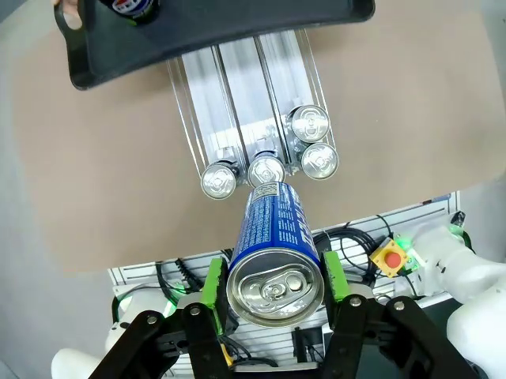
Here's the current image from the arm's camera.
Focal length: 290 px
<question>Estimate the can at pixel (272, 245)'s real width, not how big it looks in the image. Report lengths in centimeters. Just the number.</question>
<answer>4.2</answer>
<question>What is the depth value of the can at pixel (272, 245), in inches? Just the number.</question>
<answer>5.2</answer>
